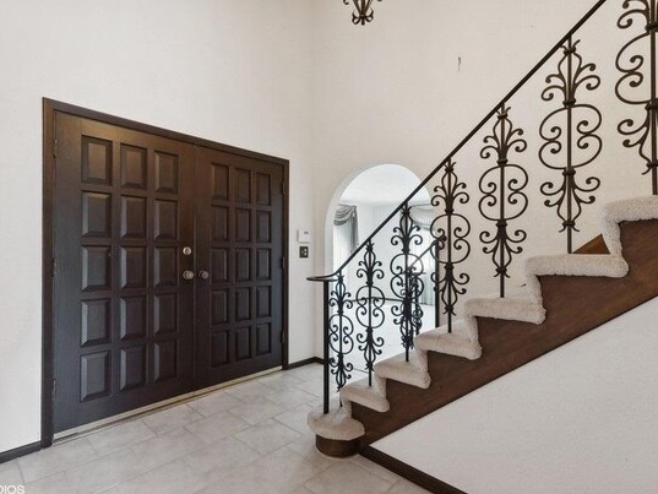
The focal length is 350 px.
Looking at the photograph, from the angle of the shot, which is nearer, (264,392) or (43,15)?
(43,15)

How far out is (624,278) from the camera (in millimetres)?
1274

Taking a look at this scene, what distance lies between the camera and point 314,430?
2.15 metres

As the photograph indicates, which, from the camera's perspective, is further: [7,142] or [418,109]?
[418,109]

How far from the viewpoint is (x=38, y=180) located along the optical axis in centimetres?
210

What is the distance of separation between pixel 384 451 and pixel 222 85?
310 centimetres

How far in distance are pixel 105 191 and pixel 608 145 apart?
332cm

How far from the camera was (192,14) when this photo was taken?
9.35 ft

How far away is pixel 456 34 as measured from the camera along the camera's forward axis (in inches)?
111

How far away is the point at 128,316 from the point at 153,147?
1.29 metres

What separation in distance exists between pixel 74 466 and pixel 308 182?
2990 millimetres

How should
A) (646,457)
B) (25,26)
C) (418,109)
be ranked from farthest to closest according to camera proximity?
(418,109) → (25,26) → (646,457)

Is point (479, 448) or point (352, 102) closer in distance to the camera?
point (479, 448)

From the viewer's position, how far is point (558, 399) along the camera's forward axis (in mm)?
1478

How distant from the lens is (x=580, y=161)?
7.64ft

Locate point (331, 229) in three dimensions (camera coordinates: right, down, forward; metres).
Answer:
(0.02, -0.19, 3.83)

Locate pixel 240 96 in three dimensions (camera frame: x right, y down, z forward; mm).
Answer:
(-830, -1408, 3196)

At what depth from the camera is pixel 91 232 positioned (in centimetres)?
232

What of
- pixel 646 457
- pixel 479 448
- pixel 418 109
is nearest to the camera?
pixel 646 457

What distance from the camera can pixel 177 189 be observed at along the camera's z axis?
274cm

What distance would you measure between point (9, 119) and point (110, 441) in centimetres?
212

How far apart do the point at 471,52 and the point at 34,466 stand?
404 centimetres

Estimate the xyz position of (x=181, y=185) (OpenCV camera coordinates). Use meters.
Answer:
(-1.20, -0.50, 2.77)
